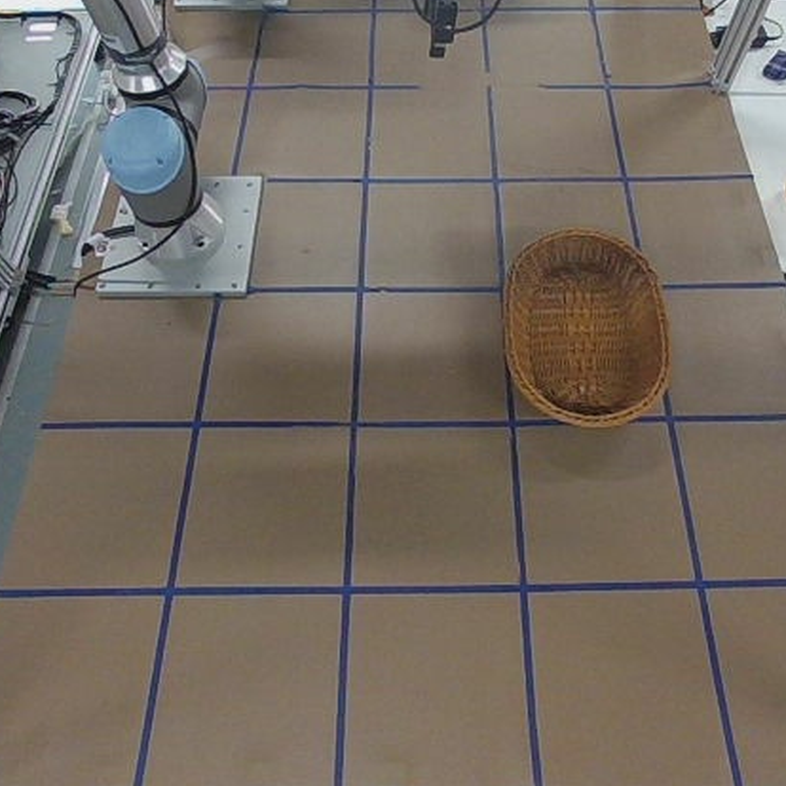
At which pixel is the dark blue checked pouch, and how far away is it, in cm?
(783, 63), 152.2 cm
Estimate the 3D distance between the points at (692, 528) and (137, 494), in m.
0.80
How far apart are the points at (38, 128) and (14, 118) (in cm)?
8.4
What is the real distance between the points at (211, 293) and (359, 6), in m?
0.78
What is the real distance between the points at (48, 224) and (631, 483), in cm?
198.5
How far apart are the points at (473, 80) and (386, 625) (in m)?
1.04
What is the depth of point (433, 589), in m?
0.95
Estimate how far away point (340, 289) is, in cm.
118.3
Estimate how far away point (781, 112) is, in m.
1.49
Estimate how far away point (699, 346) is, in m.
1.12
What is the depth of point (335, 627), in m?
0.92
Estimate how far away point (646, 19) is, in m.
1.52
